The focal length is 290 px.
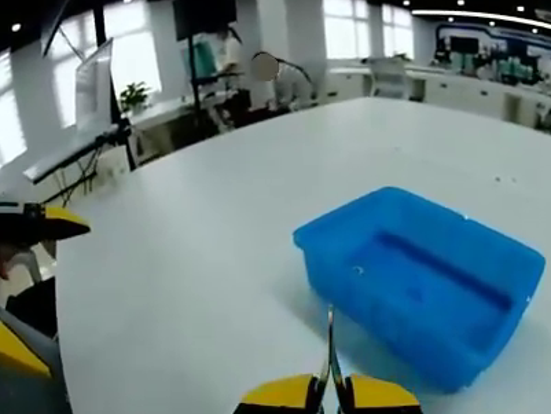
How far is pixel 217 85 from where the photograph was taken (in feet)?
7.514

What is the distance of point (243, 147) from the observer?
64.1 cm

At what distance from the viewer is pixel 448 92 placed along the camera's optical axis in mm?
2139

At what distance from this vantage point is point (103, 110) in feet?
2.073

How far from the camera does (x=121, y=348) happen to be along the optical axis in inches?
8.17

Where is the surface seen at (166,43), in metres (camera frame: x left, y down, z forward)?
(1.788, -2.547, 3.816)

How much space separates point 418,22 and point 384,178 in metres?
6.574

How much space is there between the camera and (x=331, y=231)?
24.2 cm

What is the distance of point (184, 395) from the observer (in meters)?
0.165

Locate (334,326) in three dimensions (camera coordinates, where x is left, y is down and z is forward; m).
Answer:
(-0.042, 0.089, 0.199)

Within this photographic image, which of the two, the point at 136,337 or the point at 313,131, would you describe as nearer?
the point at 136,337

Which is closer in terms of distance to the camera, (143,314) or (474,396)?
(474,396)

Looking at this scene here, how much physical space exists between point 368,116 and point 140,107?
2.764 meters

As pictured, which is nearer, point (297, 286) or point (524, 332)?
point (524, 332)

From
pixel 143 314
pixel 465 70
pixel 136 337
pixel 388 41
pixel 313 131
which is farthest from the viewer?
pixel 388 41

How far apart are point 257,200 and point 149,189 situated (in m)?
0.253

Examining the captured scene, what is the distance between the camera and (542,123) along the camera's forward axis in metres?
2.651

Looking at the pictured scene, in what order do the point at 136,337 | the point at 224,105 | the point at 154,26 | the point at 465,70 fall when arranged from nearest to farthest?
the point at 136,337, the point at 224,105, the point at 154,26, the point at 465,70

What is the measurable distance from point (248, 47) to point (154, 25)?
1.625 metres

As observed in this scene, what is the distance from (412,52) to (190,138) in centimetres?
539.3

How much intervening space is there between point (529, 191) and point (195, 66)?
183.6cm

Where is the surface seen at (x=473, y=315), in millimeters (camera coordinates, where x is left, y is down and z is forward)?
(-149, 82, 173)

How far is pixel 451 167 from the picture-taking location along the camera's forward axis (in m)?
0.415
